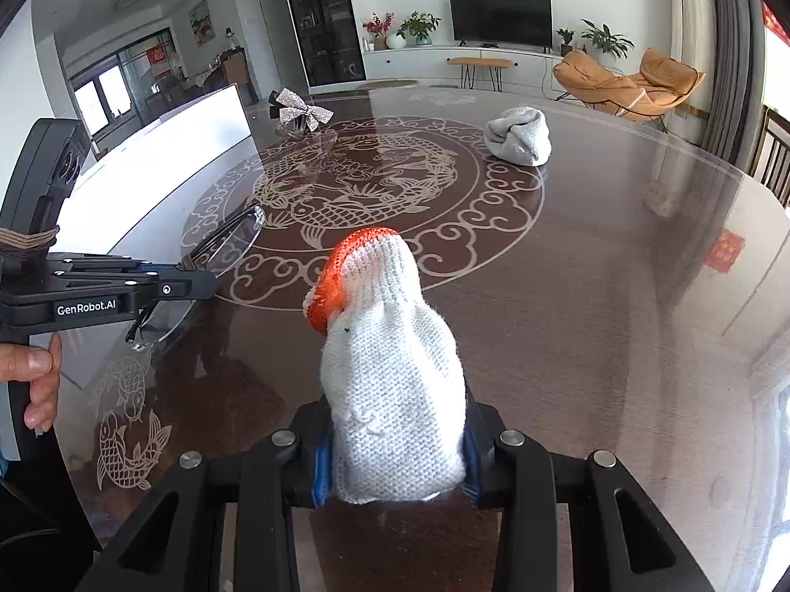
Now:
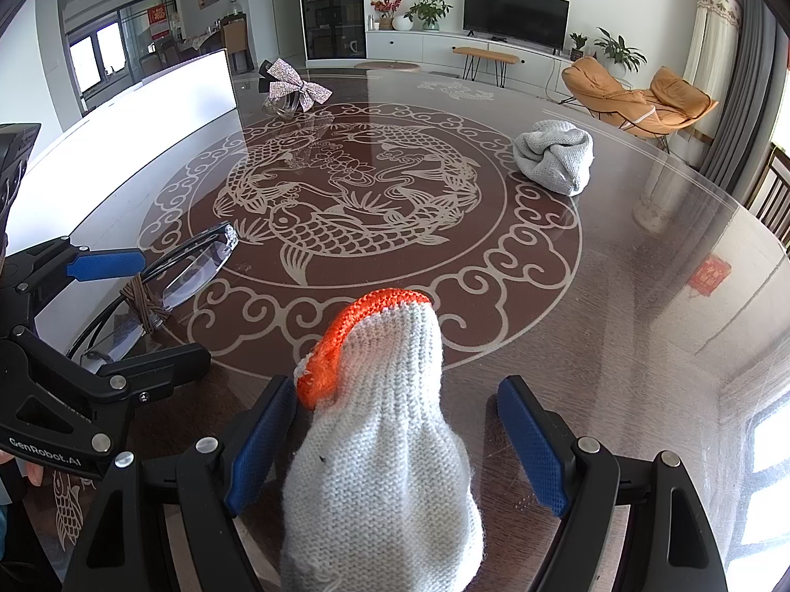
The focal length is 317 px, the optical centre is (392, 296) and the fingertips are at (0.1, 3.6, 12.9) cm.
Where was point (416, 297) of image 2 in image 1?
[389, 231]
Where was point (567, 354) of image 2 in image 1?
[528, 273]
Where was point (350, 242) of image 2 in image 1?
[354, 218]
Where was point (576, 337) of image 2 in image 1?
[537, 261]
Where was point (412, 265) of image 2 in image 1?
[401, 226]
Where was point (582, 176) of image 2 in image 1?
[540, 147]
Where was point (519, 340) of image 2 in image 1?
[486, 266]
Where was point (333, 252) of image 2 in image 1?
[341, 225]
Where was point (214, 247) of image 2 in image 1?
[244, 225]
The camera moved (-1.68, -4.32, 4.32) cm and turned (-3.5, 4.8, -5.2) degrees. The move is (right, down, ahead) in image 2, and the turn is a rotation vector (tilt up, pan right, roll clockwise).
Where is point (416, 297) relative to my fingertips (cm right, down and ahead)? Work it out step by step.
In image 1: (389, 231)
Lens distortion: small
Corrected for the turn = (389, 231) rotated by (3.5, -4.8, 5.2) degrees = (369, 209)
Shift in y = 209 - 297 = -88 px
Pixels from centre = 209 - 296 = -87 px
Depth = (focal length * move down - pixels from centre * move ahead) / shift = (317 * (-4.32) - (-87) * 4.32) / (-88) = (-1369.44 - (-375.84)) / (-88) = -993.6 / (-88) = 11.3 cm
Right of the camera = (x - centre x) * depth / focal length = (416 - 392) * 11.3 / 317 = 0.9 cm
Down from the camera = (y - centre y) * depth / focal length = (297 - 296) * 11.3 / 317 = 0.0 cm
Offset = (right, down, depth) - fingertips = (0.9, 0.0, 11.3) - (0.1, 3.6, 12.9) = (0.8, -3.6, -1.6) cm
Would the fingertips close on that exact spot? no
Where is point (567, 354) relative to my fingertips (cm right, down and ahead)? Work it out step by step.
In image 1: (528, 273)
Lens distortion: too large to triangulate
Estimated depth ~ 12.8 cm
Right of the camera ~ 8.0 cm
Down from the camera ~ 2.7 cm
Offset = (right, down, depth) - fingertips = (8.0, 2.7, 12.8) - (0.1, 3.6, 12.9) = (7.9, -0.9, -0.1) cm
Would the fingertips close on that exact spot? no
